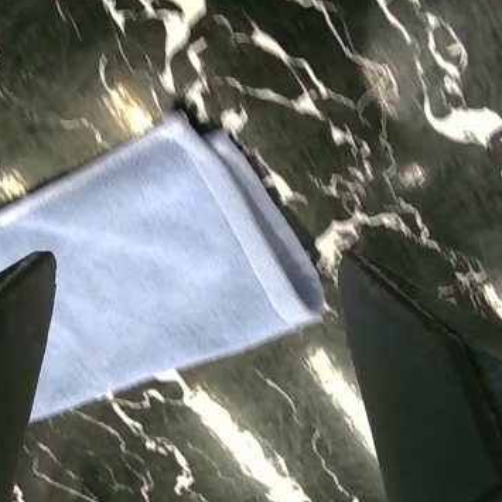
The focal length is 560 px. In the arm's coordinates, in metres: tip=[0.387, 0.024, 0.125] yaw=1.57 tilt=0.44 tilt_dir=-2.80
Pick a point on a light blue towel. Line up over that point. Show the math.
Light blue towel: at (185, 269)
Spot straight below the gripper: (239, 125)
Gap right in the image ~ -0.027 m
Gap up in the image ~ -0.081 m
Image right, in the arm's axes = (cos(yaw), sin(yaw)) = (cos(1.57), sin(1.57)) = (0.001, 1.000)
Image up, in the arm's axes = (-sin(yaw), cos(yaw)) = (-1.000, 0.001)
Move = gap right * image right + gap up * image up = -0.027 * (0.001, 1.000) + (-0.081) * (-1.000, 0.001) = (0.081, -0.027) m
Target = tip + move = (0.387, 0.024) + (0.081, -0.027) = (0.468, -0.003) m
Length of the move = sqrt(0.081**2 + (-0.027)**2) = 0.085 m
Already lined up (within 0.02 m)? 0.085 >= 0.02, so no
